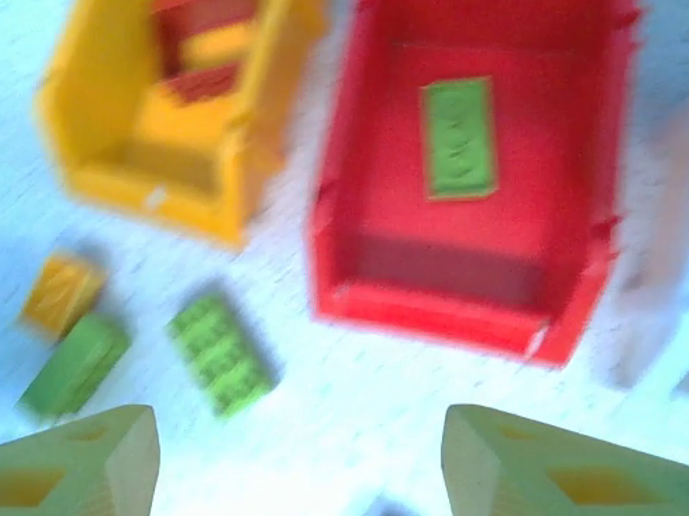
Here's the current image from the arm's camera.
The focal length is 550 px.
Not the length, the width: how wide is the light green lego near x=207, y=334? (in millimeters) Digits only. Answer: 35
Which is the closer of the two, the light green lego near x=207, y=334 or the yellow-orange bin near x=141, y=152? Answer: light green lego
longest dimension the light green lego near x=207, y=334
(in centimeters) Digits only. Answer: 6.4
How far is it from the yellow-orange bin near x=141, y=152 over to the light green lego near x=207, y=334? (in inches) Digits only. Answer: 5.1
